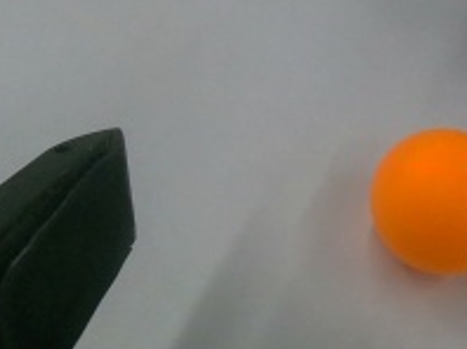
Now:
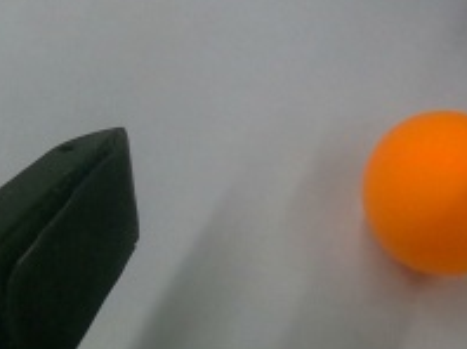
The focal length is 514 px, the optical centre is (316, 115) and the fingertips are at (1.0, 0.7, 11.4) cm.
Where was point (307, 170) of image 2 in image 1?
[320, 185]
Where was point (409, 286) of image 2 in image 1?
[413, 285]
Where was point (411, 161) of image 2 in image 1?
[413, 170]
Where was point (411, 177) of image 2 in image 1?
[413, 184]
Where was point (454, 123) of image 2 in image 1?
[451, 137]
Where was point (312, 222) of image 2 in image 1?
[325, 231]
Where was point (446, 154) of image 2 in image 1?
[444, 164]
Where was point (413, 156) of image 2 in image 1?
[415, 166]
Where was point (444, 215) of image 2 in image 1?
[442, 217]
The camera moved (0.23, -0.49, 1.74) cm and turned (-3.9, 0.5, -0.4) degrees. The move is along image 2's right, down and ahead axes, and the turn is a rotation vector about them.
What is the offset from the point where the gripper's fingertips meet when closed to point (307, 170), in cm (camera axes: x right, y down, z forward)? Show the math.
Match in image 1: (320, 185)
Lens distortion: small
With the camera's turn undone = (320, 185) rotated by (3.9, -0.5, 0.4) degrees = (315, 150)
Shift in y = 150 − 170 = -20 px
Pixels from centre = 150 − 115 = 35 px
Depth = (focal length × move down − pixels from centre × move ahead) / shift = (514 × (-0.49) − 35 × 1.74) / (-20) = (-251.86 − 60.9) / (-20) = -312.76 / (-20) = 15.6 cm
Right of the camera = (x − centre x) × depth / focal length = (307 − 316) × 15.6 / 514 = -0.3 cm
Down from the camera = (y − centre y) × depth / focal length = (170 − 115) × 15.6 / 514 = 1.7 cm
From the fingertips = (right, down, depth) − fingertips = (-0.3, 1.7, 15.6) − (1.0, 0.7, 11.4) = (-1.3, 1.0, 4.2) cm
If I closed now, would that point be between the fingertips? no
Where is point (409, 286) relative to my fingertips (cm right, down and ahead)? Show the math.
Match in image 1: (413, 285)
Lens distortion: small
With the camera's turn undone = (413, 285) rotated by (3.9, -0.5, 0.4) degrees = (405, 247)
Shift in y = 247 − 286 = -39 px
Pixels from centre = 247 − 115 = 132 px
Depth = (focal length × move down − pixels from centre × move ahead) / shift = (514 × (-0.49) − 132 × 1.74) / (-39) = (-251.86 − 229.68) / (-39) = -481.54 / (-39) = 12.3 cm
Right of the camera = (x − centre x) × depth / focal length = (409 − 316) × 12.3 / 514 = 2.2 cm
Down from the camera = (y − centre y) × depth / focal length = (286 − 115) × 12.3 / 514 = 4.1 cm
From the fingertips = (right, down, depth) − fingertips = (2.2, 4.1, 12.3) − (1.0, 0.7, 11.4) = (1.2, 3.4, 0.9) cm
If I closed now, would that point be between the fingertips? no
